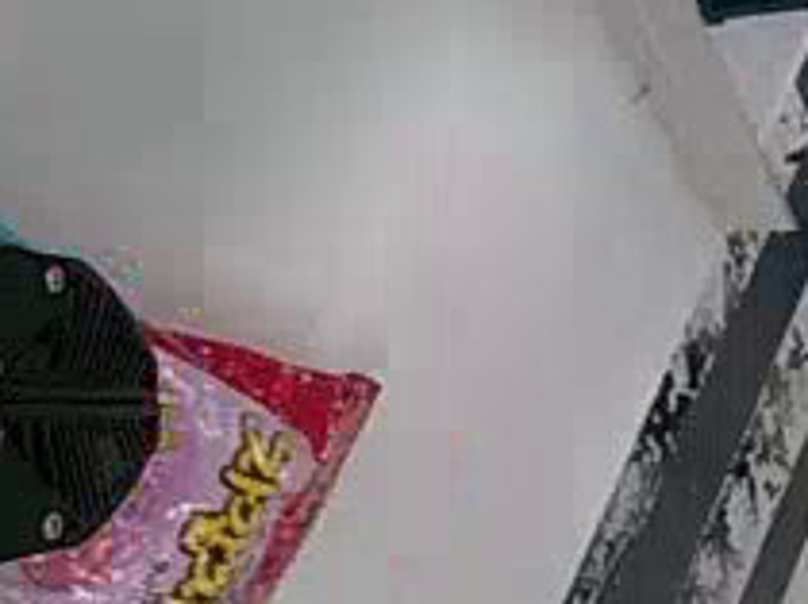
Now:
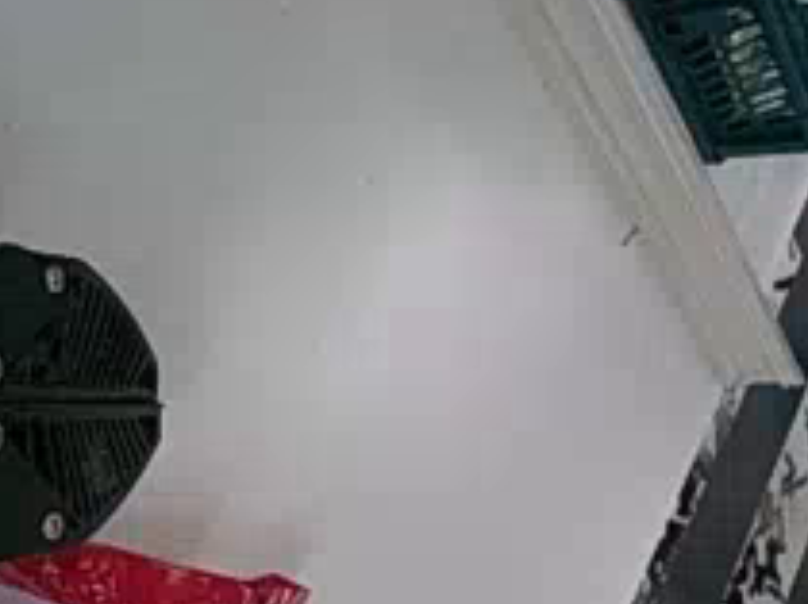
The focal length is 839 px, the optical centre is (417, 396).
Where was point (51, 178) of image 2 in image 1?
[172, 48]
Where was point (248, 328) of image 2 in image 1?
[324, 174]
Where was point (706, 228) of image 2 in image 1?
[707, 84]
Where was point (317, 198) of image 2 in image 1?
[374, 62]
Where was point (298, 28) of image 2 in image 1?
out of view
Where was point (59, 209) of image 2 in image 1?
[179, 74]
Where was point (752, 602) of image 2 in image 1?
[759, 471]
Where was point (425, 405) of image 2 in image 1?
[466, 243]
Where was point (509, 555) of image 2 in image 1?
[538, 376]
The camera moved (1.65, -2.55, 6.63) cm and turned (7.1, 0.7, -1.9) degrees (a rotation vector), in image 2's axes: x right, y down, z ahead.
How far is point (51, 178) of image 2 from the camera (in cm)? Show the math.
Same point in image 1: (172, 48)
Lens distortion: small
With the camera's turn undone = (172, 48) rotated by (-7.1, -0.7, 1.9) degrees = (181, 156)
Parallax in x = 181 - 51 = 130 px
Pixels from centre = 181 - 417 = -236 px
Depth = (focal length * move right - pixels from centre * move ahead) / parallax = (839 * 1.65 - (-236) * 6.63) / 130 = (1384.35 - (-1564.68)) / 130 = 2949.03 / 130 = 22.7 cm
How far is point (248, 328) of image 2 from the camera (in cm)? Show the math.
Same point in image 1: (324, 174)
Lens distortion: small
With the camera's turn undone = (324, 174) rotated by (-7.1, -0.7, 1.9) degrees = (322, 279)
Parallax in x = 322 - 248 = 74 px
Pixels from centre = 322 - 417 = -95 px
Depth = (focal length * move right - pixels from centre * move ahead) / parallax = (839 * 1.65 - (-95) * 6.63) / 74 = (1384.35 - (-629.85)) / 74 = 2014.2 / 74 = 27.2 cm
